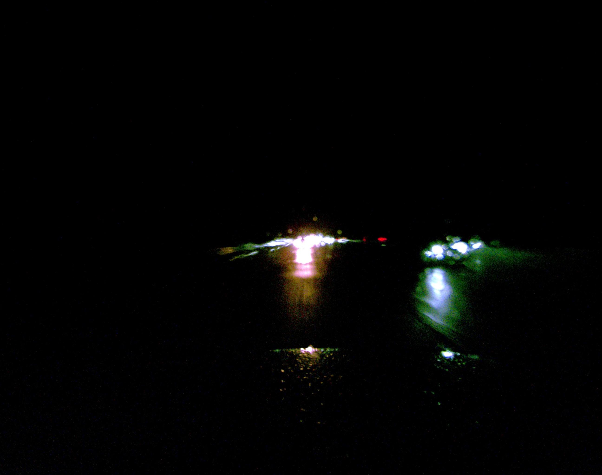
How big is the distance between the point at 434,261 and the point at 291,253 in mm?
13433

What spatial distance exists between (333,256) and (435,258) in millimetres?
7375

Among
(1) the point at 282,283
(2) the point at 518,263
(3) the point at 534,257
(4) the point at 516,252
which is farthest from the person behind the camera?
(4) the point at 516,252

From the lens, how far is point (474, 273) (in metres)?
8.75

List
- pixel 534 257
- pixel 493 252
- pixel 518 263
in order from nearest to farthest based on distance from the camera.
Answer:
1. pixel 518 263
2. pixel 534 257
3. pixel 493 252

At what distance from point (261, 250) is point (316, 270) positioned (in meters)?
18.3

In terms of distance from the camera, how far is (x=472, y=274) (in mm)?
8560

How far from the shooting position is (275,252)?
991 inches

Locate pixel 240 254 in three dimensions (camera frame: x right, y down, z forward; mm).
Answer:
(-6190, 1461, 21087)

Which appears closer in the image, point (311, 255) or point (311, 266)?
point (311, 266)

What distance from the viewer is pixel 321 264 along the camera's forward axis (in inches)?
508

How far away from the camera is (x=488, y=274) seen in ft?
28.0

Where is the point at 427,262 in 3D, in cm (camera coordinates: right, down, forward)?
(742, 136, 1255)

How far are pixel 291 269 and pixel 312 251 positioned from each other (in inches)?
550

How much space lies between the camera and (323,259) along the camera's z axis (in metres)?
16.1

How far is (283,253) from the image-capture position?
75.3ft

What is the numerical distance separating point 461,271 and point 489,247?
10.5m

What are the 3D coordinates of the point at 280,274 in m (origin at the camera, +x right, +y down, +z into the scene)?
(-1.01, 1.62, 10.06)

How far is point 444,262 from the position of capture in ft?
40.3

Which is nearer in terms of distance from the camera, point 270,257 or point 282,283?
point 282,283

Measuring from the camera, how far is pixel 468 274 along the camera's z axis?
28.2ft

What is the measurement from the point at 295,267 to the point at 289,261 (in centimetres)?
300
